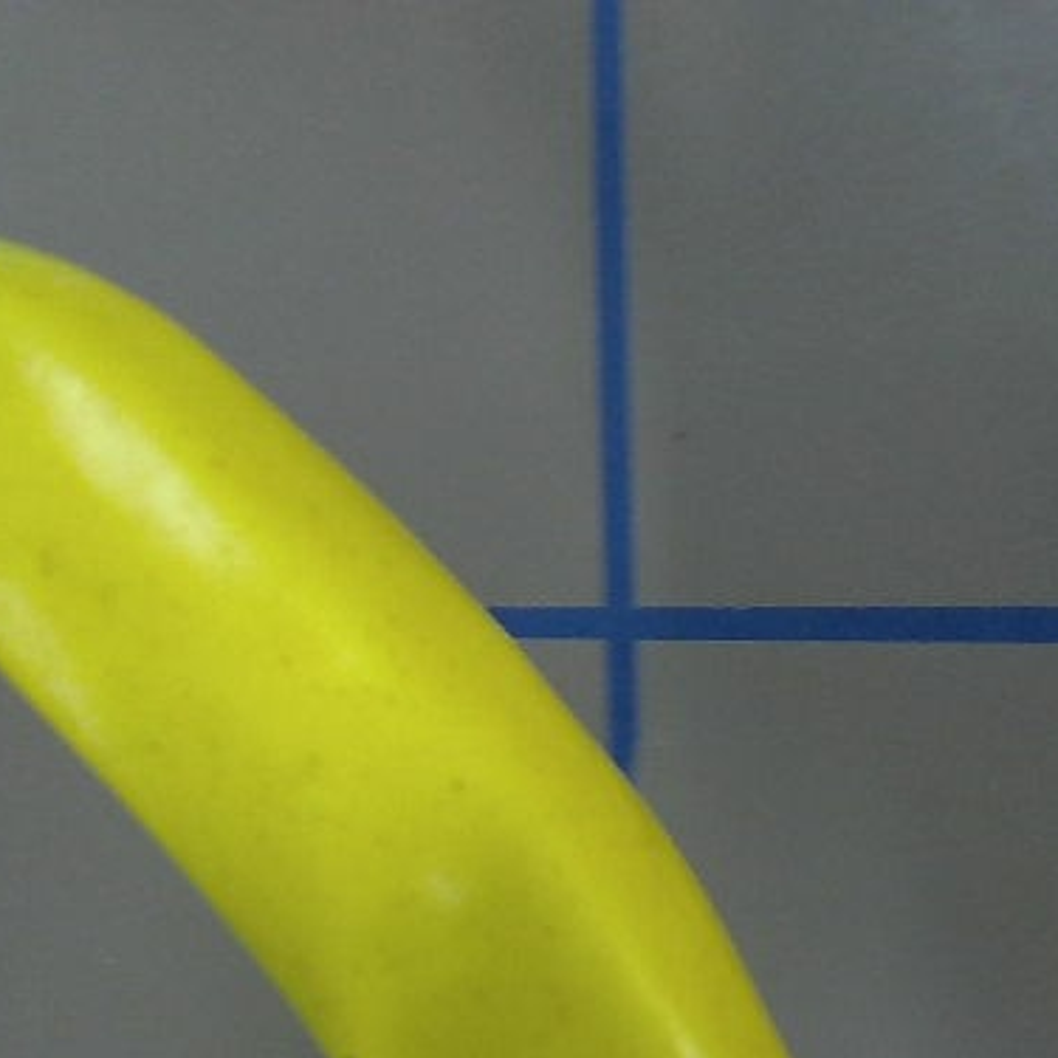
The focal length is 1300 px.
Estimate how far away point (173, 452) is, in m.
0.125
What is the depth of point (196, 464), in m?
0.125
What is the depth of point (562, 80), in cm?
40.2
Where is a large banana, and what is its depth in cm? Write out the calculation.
Position in the image: (523, 986)
Edge pixels: (210, 897), (531, 667)
Span in pixels = √((531 - 210)² + (897 - 667)²) = 395 px
Actual span ≈ 4.0 cm
Depth = focal length × actual span / span in pixels = 1300 × 4.0 / 395 = 13.2 cm
